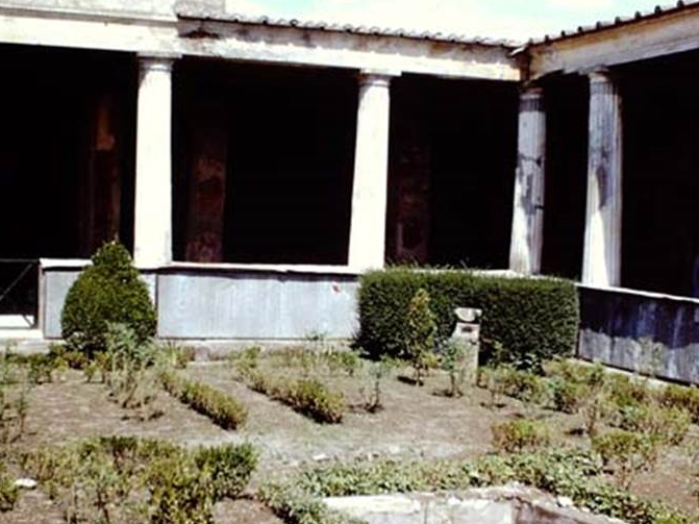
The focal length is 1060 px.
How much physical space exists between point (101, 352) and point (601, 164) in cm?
743

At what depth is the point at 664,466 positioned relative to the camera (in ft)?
31.3

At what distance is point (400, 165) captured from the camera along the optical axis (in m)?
19.7

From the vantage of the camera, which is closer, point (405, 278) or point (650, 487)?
point (650, 487)

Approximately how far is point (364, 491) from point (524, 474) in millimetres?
1428

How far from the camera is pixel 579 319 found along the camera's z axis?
49.9 ft

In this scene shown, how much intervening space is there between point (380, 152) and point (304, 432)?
21.4ft

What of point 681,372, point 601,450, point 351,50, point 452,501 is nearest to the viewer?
point 452,501

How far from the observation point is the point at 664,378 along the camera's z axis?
1356 centimetres

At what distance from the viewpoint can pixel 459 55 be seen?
16.3 meters

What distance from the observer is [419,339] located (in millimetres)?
13917

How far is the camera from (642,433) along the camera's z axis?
10293mm

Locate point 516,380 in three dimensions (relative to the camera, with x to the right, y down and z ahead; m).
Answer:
(1.97, 1.41, 12.62)

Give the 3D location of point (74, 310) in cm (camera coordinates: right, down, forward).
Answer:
(-352, 63, 1340)

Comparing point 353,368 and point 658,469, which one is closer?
point 658,469

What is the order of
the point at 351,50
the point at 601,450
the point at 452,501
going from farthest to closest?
the point at 351,50
the point at 601,450
the point at 452,501

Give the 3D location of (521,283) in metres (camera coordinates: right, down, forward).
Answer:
(2.38, 0.30, 14.79)

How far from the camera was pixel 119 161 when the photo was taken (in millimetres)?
18334

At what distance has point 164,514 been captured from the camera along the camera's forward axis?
15.9 ft

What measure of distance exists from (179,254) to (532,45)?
6985 mm

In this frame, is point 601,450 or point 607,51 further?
point 607,51

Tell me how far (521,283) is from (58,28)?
23.8ft

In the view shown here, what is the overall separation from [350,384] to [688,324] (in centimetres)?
423
